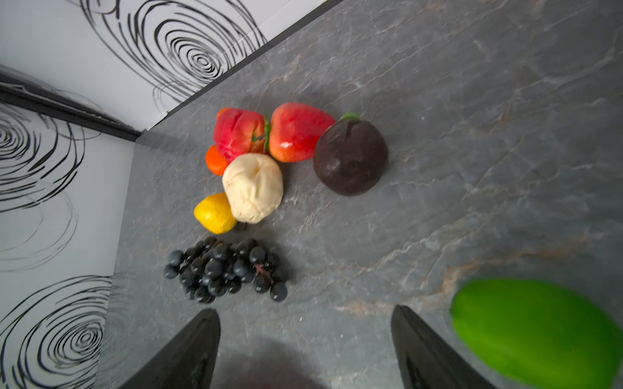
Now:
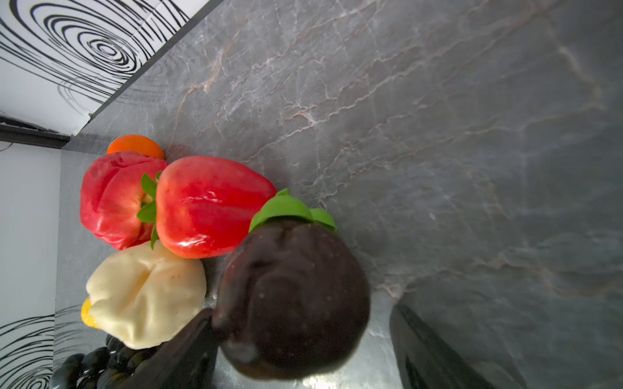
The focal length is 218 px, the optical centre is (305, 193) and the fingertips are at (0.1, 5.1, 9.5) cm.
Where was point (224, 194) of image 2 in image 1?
[311, 119]
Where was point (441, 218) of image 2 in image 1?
[427, 118]
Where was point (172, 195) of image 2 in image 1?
[285, 116]
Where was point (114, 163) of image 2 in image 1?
[238, 111]
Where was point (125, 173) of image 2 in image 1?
[246, 115]
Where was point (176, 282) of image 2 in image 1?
[274, 175]
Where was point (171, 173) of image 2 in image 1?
[284, 107]
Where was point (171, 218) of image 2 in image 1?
[282, 129]
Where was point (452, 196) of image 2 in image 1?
[431, 107]
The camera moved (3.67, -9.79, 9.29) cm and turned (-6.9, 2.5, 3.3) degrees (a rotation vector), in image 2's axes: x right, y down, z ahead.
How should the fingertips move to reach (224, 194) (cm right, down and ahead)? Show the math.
Match in image 1: (311, 119)
Lens distortion: small, but non-square pixels can throw off triangulation
Depth by eye ~ 11.8 cm
Right of the camera = (x - centre x) * depth / focal length = (224 - 305) * 11.8 / 218 = -4.4 cm
Down from the camera = (y - centre y) * depth / focal length = (194 - 193) * 11.8 / 218 = 0.1 cm
Offset = (right, down, depth) - fingertips = (-4.4, 0.1, 11.8) - (0.1, 5.1, 9.5) = (-4.5, -5.0, 2.3) cm
Between the fingers? no
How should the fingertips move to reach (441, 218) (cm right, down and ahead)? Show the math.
Match in image 1: (427, 118)
Lens distortion: small, but non-square pixels can throw off triangulation
Depth by eye ~ 9.0 cm
Right of the camera ~ 5.7 cm
Down from the camera ~ 0.9 cm
Offset = (right, down, depth) - fingertips = (5.7, 0.9, 9.0) - (0.1, 5.1, 9.5) = (5.6, -4.2, -0.5) cm
Between the fingers? no
